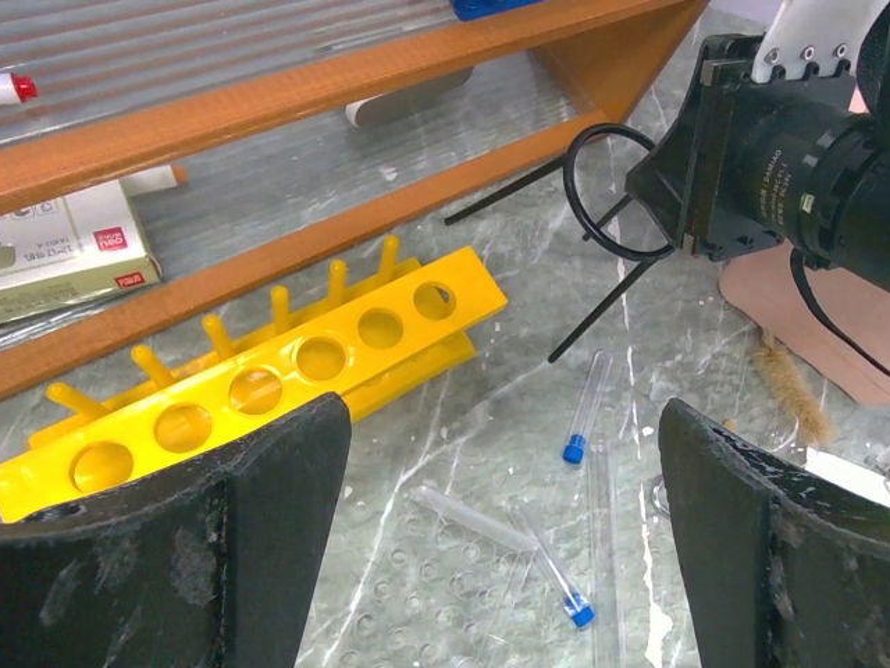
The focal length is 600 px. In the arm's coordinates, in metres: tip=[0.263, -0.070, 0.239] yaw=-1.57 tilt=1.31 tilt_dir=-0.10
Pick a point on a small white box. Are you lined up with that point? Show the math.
Small white box: at (59, 253)
Going straight down, the gripper lands at: (385, 513)
Error right in the picture ≈ -0.178 m
Error up in the picture ≈ 0.110 m
Picture right, in the arm's axes = (cos(yaw), sin(yaw)) = (cos(-1.57), sin(-1.57)) = (0.001, -1.000)
Picture up, in the arm's axes = (-sin(yaw), cos(yaw)) = (1.000, 0.001)
Move = error right × picture right + error up × picture up = -0.178 × (0.001, -1.000) + 0.110 × (1.000, 0.001) = (0.110, 0.178) m
Goal = tip + move = (0.263, -0.070) + (0.110, 0.178) = (0.373, 0.108) m
Distance to move = √(0.110² + 0.178²) = 0.209 m
Lined up (within 0.02 m)? 0.209 ≥ 0.02, so no
